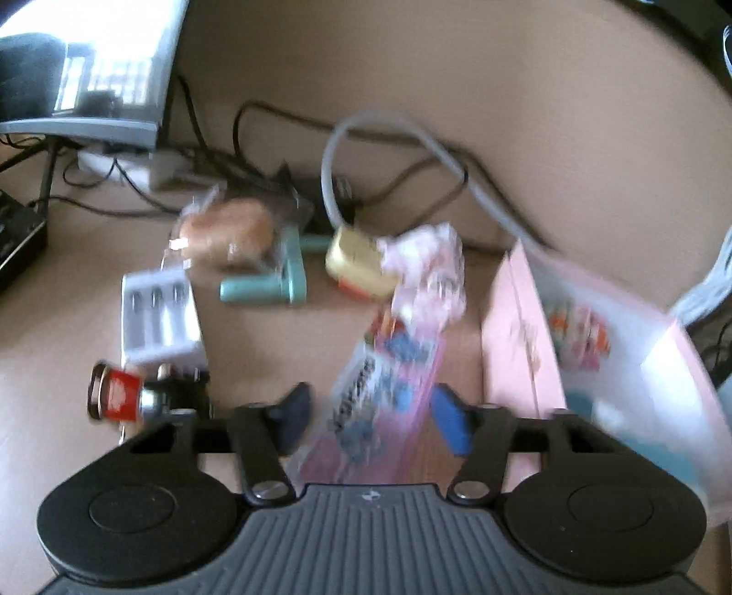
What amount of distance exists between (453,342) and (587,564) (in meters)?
0.20

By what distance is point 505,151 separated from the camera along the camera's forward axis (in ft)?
0.82

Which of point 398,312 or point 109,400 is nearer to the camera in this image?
point 109,400

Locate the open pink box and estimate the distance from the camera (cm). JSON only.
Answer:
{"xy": [595, 339], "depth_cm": 22.3}

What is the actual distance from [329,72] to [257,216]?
0.15 m

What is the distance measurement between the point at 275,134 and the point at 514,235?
243 millimetres

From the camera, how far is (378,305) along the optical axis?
240 mm

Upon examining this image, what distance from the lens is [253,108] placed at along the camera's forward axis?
10.88 inches

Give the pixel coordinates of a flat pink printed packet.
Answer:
[380,403]

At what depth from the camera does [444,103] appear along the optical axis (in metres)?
0.24

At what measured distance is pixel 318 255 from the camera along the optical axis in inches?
10.22

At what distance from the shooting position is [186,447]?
6.7 centimetres

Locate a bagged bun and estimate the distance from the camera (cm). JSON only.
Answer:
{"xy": [229, 229], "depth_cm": 20.4}

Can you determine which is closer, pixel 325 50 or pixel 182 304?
pixel 182 304

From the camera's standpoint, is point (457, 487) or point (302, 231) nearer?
point (457, 487)

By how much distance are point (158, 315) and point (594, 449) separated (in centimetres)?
21.5

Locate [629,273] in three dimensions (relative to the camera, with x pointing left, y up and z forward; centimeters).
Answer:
(-25.6, 4.2, 26.8)

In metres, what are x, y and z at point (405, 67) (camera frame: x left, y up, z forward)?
(-0.028, 0.204, 0.228)

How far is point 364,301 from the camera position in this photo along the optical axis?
0.24 metres

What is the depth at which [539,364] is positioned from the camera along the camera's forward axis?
14.9cm
